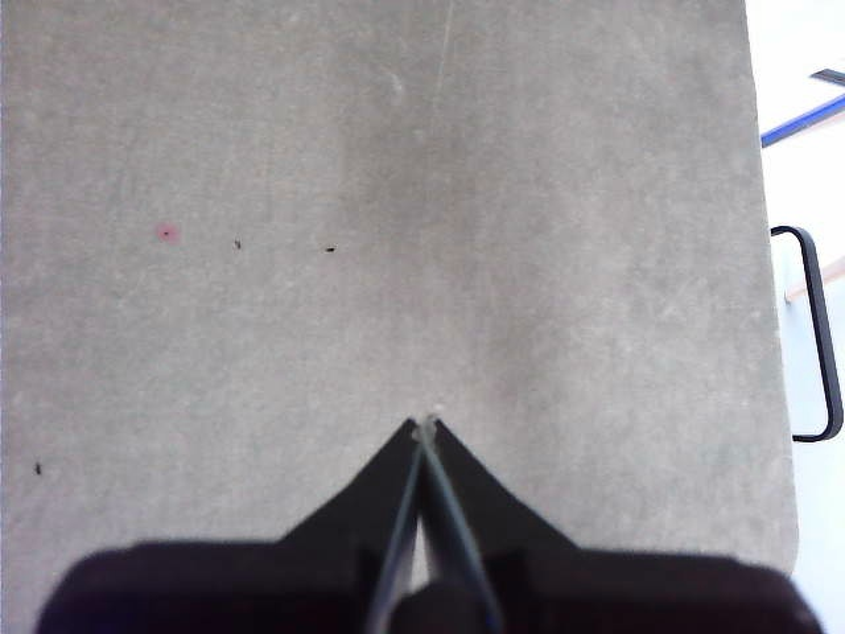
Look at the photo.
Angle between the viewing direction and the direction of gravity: 24 deg
